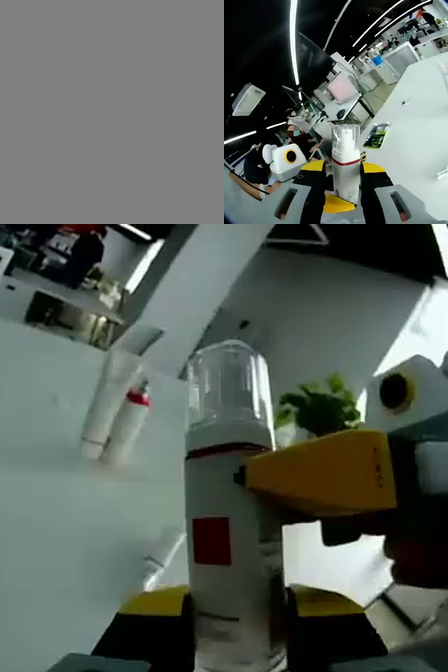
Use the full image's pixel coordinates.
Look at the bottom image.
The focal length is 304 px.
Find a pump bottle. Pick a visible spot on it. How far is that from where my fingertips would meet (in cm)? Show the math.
Where the fingertips would meet: pixel (238, 567), depth ≈ 12.4 cm
Pump bottle: pixel (228, 536), depth ≈ 8.6 cm
Forward = object depth - fingertip depth = 8.6 - 12.4 = -3.8 cm
Right of the fingertips ≈ -0.2 cm
Down from the fingertips ≈ -2.5 cm
Total distance = √(forward² + right² + down²) = √((-3.8)² + (-0.2)² + (-2.5)²) = 4.6 cm
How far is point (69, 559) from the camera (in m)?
0.271
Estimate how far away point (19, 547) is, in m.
0.239
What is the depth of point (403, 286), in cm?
231.8
